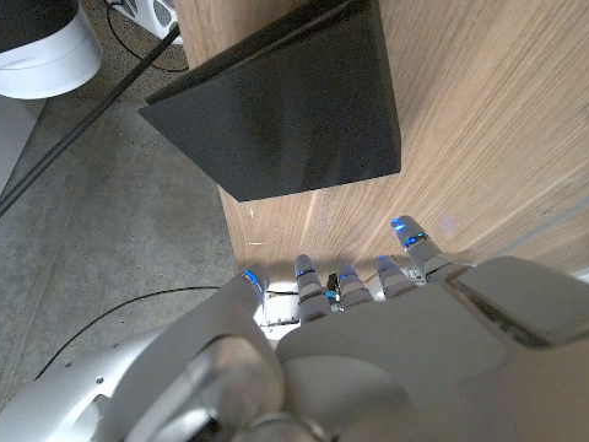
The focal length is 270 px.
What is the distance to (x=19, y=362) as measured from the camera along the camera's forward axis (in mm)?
774

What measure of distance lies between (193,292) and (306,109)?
0.845 m

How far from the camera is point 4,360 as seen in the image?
772 mm

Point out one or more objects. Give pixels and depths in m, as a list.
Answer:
- album (281, 117): 0.195 m

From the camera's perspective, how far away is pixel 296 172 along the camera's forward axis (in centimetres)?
24.4

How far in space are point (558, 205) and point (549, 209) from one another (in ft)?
0.034

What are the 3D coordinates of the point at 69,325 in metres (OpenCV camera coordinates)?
(-0.676, 0.292, 0.824)

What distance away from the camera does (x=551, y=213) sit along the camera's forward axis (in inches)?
14.39

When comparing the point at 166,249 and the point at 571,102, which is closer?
the point at 571,102

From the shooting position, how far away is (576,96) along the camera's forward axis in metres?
0.217

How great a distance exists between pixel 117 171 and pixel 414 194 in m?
1.107

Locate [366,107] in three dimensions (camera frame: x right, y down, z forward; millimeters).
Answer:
(48, -69, 184)

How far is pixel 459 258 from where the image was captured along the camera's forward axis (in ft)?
1.629

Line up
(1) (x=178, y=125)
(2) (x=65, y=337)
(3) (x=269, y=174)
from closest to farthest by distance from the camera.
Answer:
(1) (x=178, y=125)
(3) (x=269, y=174)
(2) (x=65, y=337)

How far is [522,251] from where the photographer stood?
47.8 centimetres

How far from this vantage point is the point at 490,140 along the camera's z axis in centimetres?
25.5

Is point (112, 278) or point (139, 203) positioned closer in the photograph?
point (112, 278)

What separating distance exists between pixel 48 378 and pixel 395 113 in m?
0.508
